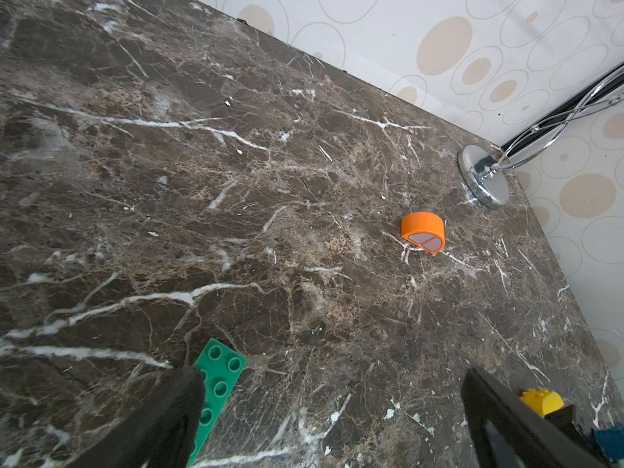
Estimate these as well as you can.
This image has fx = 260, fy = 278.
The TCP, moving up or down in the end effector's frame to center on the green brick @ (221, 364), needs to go 0.073 metres down.
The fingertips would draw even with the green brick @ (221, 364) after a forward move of 0.064 metres.
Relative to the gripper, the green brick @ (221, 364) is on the left.
